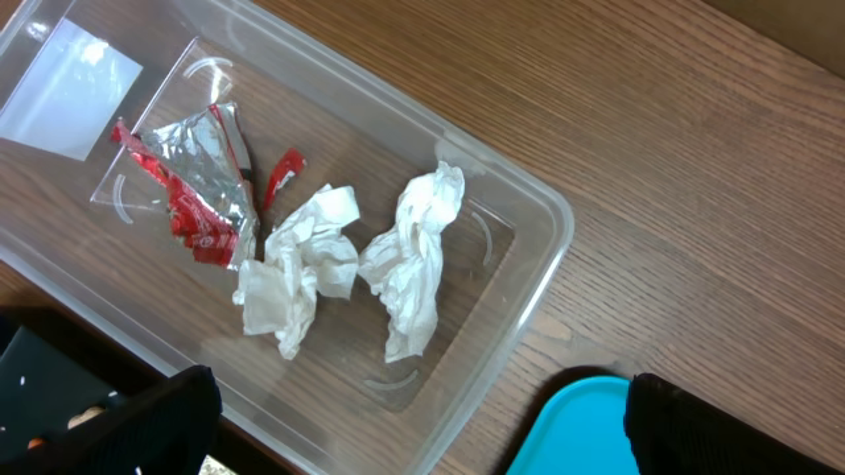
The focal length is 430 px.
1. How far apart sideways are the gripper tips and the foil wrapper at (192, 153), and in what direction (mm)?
Probably 169 millimeters to the left.
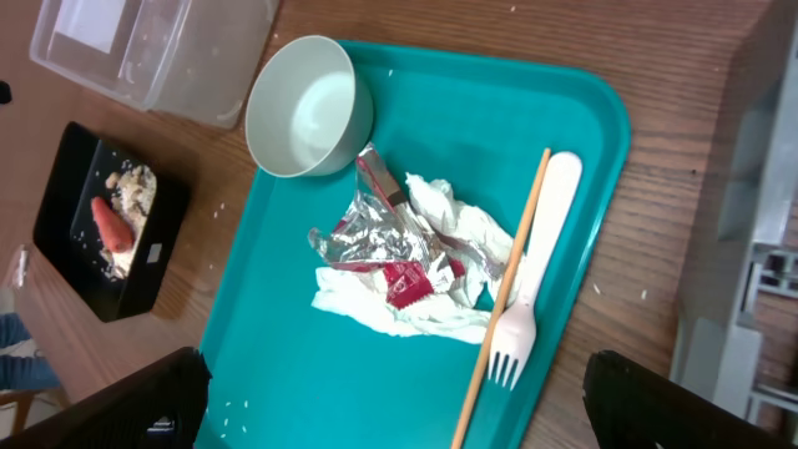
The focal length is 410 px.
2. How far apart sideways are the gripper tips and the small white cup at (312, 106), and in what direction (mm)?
Probably 80 millimeters to the left.
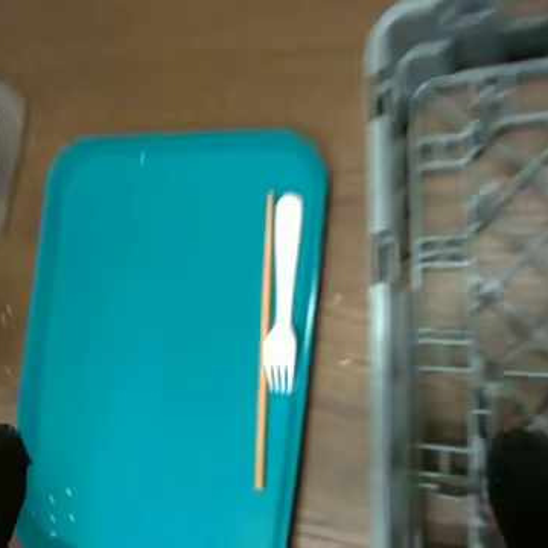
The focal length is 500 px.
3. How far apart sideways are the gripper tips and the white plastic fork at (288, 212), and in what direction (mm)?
Probably 24 millimeters to the right.
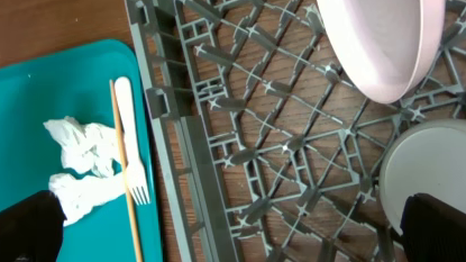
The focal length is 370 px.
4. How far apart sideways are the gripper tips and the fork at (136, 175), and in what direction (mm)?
Probably 116 millimeters to the left.
